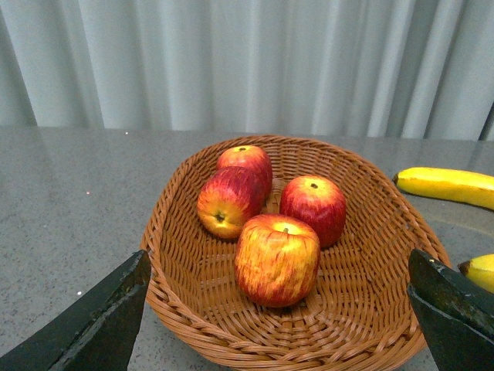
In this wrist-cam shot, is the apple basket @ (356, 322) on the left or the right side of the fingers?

right

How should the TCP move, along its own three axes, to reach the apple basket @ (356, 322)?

right 3.0 inches; down 5.5 inches; forward 3.1 inches

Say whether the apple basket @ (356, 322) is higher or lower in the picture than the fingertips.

lower

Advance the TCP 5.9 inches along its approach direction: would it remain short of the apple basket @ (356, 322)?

no

